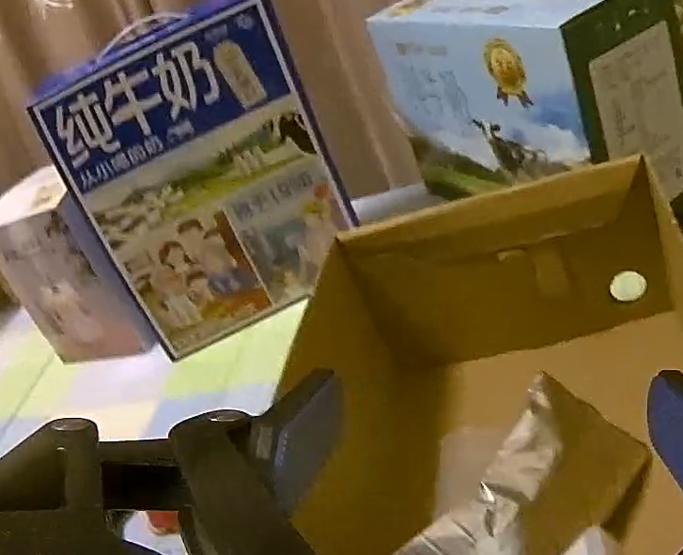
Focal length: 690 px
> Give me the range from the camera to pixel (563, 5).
approximately 45.9 cm
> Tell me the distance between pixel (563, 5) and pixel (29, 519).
approximately 48.6 cm
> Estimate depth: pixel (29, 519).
approximately 7.0 cm
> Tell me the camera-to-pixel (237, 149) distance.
approximately 58.9 cm
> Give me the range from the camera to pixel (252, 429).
approximately 10.2 cm
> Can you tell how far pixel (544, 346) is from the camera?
approximately 48.1 cm
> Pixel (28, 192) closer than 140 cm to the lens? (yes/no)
yes
